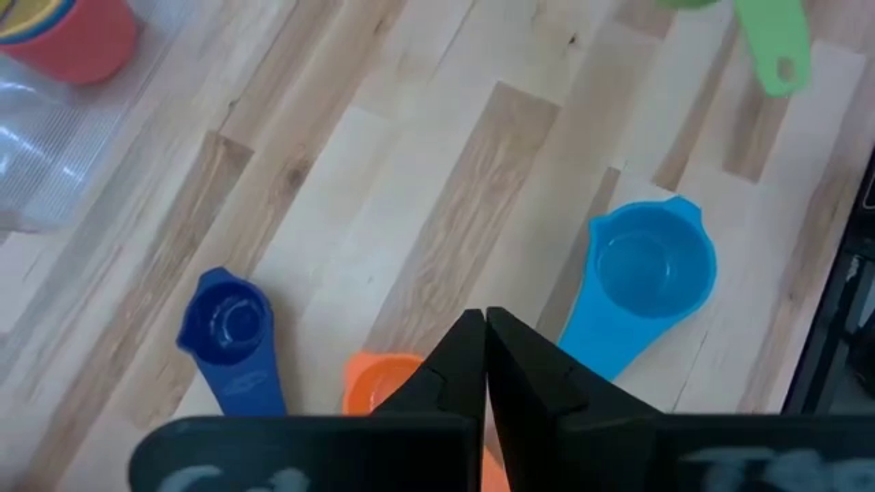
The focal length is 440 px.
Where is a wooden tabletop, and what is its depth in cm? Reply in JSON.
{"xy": [410, 178], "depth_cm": 29.7}
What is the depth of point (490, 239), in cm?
28.4
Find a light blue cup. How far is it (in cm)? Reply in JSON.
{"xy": [643, 272], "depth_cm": 26.7}
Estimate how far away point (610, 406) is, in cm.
6.0
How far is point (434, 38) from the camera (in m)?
0.316
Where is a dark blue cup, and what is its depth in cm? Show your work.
Position in the image: (227, 335)
Edge pixels: (183, 350), (274, 338)
Apparent span = sqrt((274 - 183)**2 + (350 - 338)**2) = 92 px
Physical span ~ 5.5 cm
Depth = focal length * physical span / apparent span = 440 * 5.5 / 92 = 26.3 cm
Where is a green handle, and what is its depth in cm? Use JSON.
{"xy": [767, 48], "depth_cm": 29.3}
